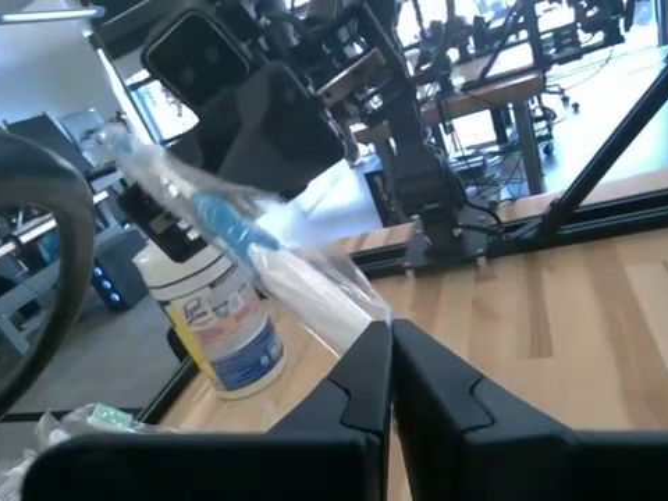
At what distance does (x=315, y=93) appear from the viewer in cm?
23.1

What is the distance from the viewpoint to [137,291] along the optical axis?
3.736 metres

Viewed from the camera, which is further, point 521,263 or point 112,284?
point 112,284

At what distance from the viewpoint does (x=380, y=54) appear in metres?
0.238

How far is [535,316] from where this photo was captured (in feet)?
1.640

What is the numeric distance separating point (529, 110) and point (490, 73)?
0.858 feet

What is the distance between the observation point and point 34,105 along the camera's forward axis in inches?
180.48

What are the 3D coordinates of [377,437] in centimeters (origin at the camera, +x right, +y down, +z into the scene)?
(0.6, 2.4, 5.7)

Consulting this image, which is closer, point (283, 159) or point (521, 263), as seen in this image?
point (283, 159)

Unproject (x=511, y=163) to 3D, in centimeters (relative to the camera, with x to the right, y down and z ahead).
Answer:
(105.6, -51.7, 263.7)

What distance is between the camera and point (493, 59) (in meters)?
2.101

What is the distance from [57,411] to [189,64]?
3.020 meters

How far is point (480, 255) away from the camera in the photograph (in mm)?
631

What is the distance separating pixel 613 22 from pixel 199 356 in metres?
1.849

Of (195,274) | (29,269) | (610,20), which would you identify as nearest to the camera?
(195,274)

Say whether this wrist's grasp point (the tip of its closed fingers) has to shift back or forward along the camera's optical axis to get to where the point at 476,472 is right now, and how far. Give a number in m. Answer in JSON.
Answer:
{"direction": "back", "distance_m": 0.055}

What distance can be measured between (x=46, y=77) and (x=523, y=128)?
4849mm

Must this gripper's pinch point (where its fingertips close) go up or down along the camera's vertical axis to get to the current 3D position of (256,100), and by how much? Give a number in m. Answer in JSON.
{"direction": "up", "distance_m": 0.092}

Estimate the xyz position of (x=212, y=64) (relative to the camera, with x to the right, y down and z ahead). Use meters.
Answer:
(-0.067, -0.103, 0.253)

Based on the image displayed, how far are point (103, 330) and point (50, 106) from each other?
2.618 m

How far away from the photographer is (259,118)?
0.215 meters

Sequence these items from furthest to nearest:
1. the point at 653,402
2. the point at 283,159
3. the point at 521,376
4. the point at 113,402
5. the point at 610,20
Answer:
the point at 113,402 → the point at 610,20 → the point at 521,376 → the point at 653,402 → the point at 283,159

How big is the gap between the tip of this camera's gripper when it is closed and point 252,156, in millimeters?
127

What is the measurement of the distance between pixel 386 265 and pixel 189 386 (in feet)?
1.124

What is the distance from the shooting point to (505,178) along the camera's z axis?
247.5 centimetres

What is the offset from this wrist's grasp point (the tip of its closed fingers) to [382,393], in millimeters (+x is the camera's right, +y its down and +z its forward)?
(-7, 2, -40)

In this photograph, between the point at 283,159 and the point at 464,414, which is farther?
the point at 283,159
